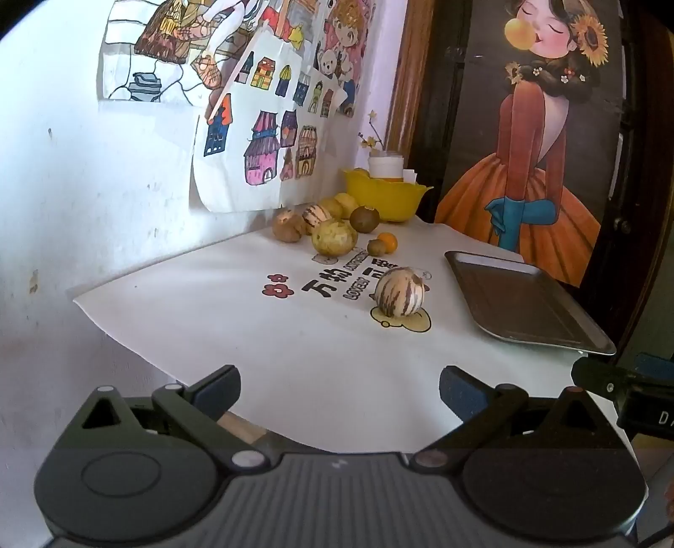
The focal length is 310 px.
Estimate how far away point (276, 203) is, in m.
0.483
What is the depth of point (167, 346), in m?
0.196
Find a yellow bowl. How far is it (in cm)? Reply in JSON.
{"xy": [396, 200], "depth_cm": 65.4}
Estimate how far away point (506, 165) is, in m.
0.853
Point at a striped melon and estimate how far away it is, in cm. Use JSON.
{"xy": [399, 294], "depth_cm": 28.4}
